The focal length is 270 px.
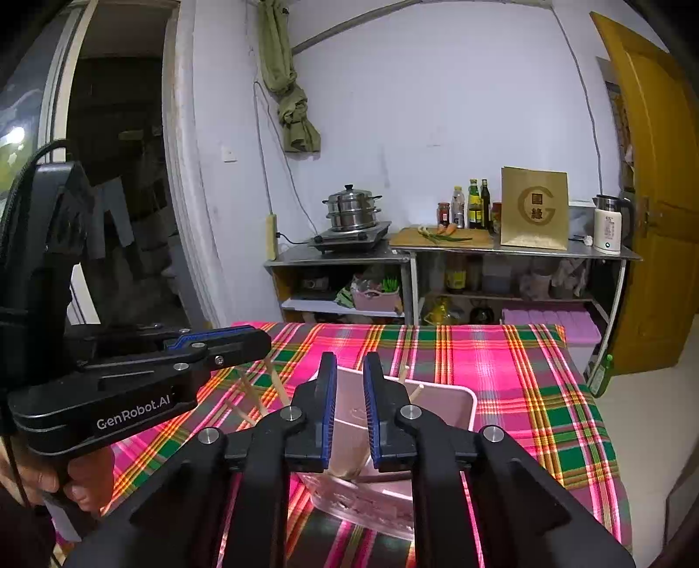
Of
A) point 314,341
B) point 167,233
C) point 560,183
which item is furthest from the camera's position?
point 167,233

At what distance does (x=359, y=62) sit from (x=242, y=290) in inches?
57.28

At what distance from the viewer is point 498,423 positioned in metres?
0.286

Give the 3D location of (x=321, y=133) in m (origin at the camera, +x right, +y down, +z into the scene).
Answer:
(-0.160, -0.973, 1.423)

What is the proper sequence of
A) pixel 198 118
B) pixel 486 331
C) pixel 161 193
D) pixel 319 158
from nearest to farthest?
pixel 486 331
pixel 198 118
pixel 319 158
pixel 161 193

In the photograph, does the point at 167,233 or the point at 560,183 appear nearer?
the point at 560,183

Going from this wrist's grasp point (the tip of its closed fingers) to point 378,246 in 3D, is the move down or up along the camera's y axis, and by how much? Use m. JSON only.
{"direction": "up", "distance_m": 0.251}

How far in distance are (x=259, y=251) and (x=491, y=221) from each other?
3.931ft

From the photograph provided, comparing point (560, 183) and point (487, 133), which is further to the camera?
point (487, 133)

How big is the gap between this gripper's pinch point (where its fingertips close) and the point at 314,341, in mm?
439

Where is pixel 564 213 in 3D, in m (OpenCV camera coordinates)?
(0.826, -0.306, 0.742)

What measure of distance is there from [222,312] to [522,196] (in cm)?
138.1

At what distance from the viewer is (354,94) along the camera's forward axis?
1.248 meters

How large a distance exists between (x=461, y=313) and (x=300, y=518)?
1420 mm

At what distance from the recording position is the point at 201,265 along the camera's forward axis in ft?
3.552

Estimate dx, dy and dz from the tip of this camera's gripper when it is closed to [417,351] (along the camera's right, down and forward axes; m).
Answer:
(0.127, 0.070, 0.347)

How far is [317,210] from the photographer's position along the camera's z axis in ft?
5.383

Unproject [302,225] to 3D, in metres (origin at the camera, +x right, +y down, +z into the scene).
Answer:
(-0.275, -0.413, 1.593)

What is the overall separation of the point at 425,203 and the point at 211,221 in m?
1.087

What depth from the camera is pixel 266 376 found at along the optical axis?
0.465 meters

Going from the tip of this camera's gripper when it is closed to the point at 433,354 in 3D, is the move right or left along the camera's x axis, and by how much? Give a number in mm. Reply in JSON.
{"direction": "right", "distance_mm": 153}

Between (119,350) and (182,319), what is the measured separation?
2.622 metres

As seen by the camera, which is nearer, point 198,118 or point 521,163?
point 198,118

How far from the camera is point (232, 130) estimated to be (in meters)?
1.030

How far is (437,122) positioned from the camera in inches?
45.79

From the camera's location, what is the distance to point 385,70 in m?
1.118

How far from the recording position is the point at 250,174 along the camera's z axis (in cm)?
118.0
